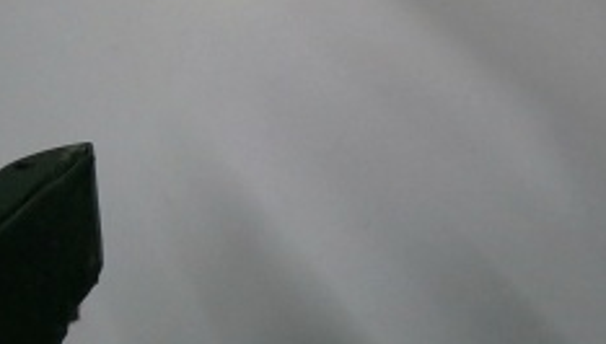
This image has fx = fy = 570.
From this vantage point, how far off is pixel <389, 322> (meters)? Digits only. 0.126
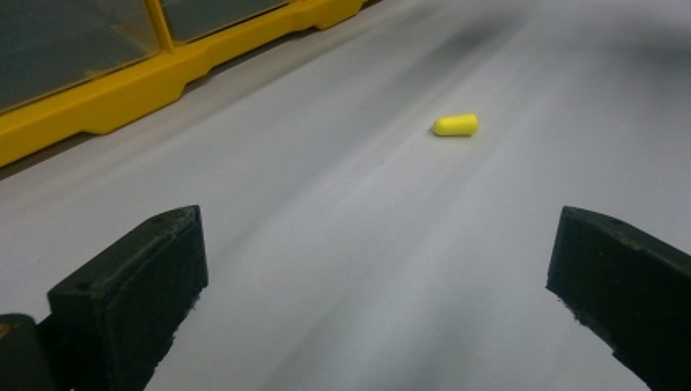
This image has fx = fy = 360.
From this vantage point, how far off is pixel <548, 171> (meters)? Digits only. 0.200
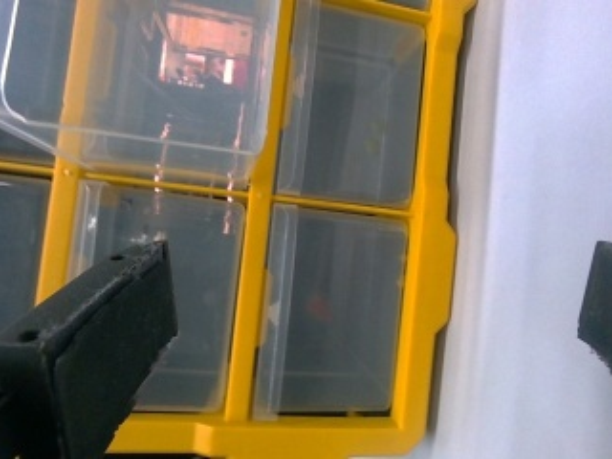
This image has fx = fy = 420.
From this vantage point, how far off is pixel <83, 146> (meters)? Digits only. 0.159
